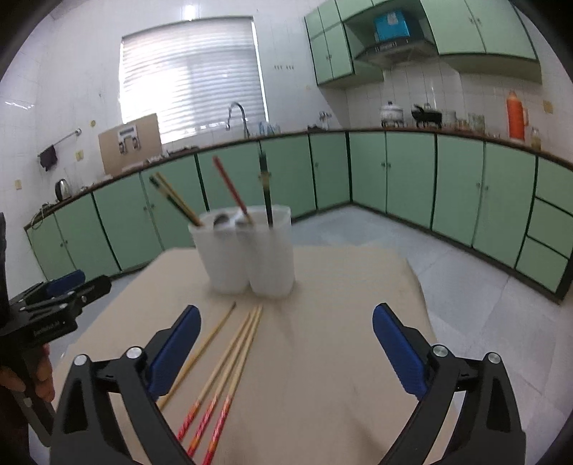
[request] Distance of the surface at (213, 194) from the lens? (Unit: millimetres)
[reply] 1559mm
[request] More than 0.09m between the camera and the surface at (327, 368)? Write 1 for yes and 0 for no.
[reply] 1
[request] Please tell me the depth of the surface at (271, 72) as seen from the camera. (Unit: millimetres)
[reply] 1816mm
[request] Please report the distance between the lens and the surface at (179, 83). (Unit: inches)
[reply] 58.9in
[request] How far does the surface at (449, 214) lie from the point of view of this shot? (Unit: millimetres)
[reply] 1191mm
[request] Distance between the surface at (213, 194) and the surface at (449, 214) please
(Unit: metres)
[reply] 1.708m
